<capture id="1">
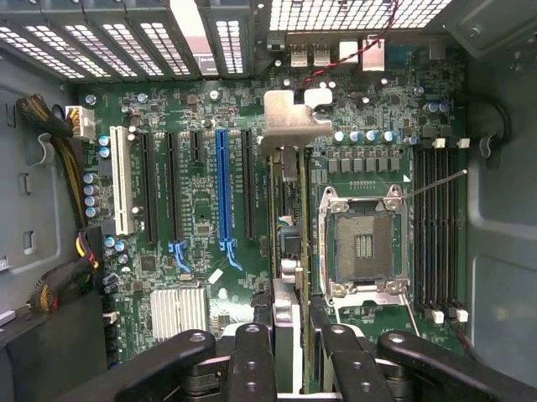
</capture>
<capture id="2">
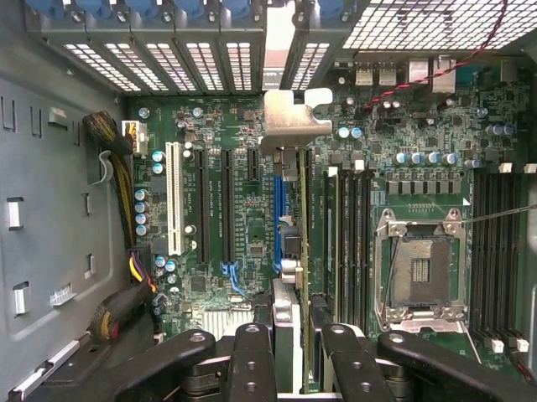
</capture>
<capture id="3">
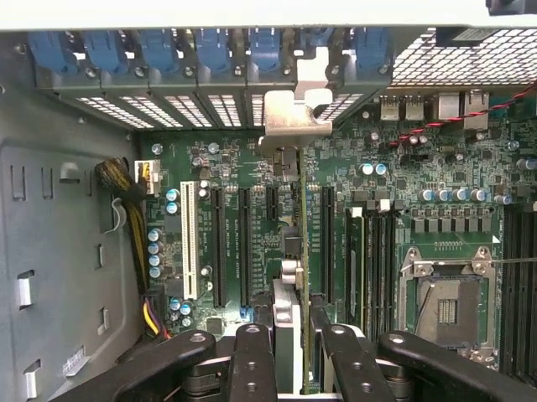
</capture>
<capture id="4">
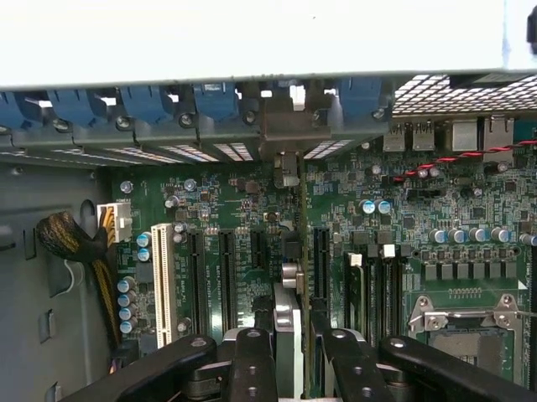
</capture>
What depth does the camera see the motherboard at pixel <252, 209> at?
21.5 centimetres.

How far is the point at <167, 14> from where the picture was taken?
6.3 centimetres.

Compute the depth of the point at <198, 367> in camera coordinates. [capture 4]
9.4 centimetres.

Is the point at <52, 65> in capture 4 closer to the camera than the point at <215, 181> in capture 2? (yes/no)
Yes.

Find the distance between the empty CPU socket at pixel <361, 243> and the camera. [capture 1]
27.9 centimetres.

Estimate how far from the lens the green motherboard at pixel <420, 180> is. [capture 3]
25.1 centimetres.

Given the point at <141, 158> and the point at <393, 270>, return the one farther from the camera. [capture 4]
The point at <393, 270>.

